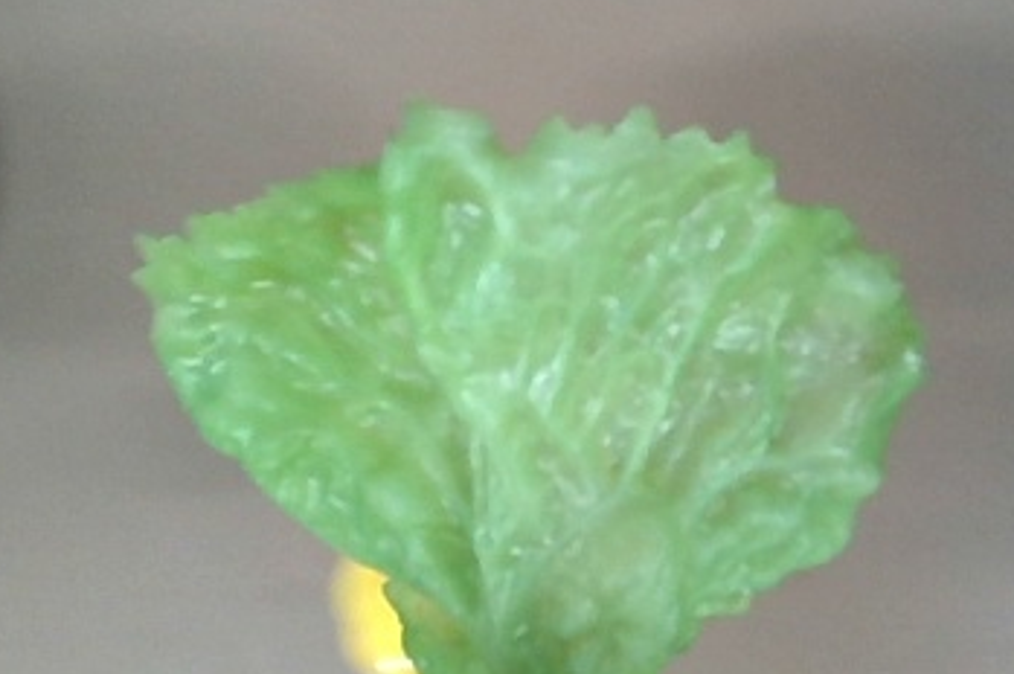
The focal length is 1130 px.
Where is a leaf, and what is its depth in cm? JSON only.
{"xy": [541, 382], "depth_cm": 14.4}
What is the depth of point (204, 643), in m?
0.48
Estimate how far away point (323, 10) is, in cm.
34.4
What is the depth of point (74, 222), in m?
0.38
